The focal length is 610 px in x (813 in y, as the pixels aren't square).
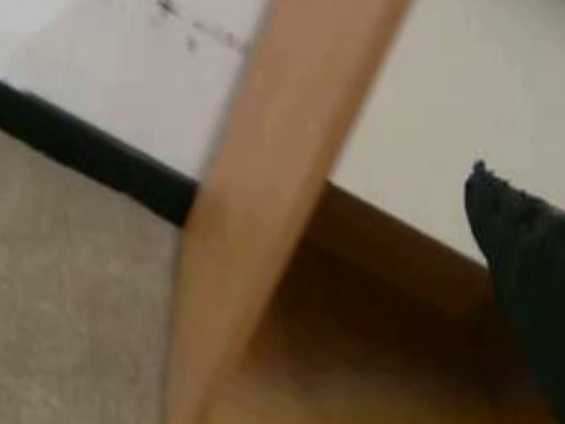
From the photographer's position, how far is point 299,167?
1.363 feet

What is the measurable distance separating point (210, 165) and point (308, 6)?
0.872ft

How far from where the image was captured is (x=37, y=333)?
1.868ft

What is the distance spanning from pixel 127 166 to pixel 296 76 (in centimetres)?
33.8

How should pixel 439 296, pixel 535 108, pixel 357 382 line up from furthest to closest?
1. pixel 439 296
2. pixel 357 382
3. pixel 535 108

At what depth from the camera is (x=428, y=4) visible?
1.137ft

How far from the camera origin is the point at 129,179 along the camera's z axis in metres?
0.762

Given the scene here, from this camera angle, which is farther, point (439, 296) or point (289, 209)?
point (439, 296)

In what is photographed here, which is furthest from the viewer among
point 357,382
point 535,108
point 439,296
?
point 439,296

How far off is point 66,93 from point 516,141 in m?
0.523

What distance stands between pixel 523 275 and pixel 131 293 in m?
0.600

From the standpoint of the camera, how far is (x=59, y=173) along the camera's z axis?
2.390ft

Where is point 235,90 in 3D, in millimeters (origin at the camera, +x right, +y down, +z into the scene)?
(-58, -109, 726)

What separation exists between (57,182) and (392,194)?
0.467 meters

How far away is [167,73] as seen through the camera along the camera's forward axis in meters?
0.713

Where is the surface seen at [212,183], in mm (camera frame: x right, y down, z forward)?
(-82, -24, 695)

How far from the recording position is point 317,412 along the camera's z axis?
0.599 meters

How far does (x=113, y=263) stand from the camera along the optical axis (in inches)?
27.03

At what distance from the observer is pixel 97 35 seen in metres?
0.686

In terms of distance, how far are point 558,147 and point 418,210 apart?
8.2cm

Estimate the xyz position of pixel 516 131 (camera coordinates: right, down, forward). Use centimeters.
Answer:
(13.4, -3.6, 38.4)

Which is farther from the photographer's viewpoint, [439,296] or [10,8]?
[439,296]
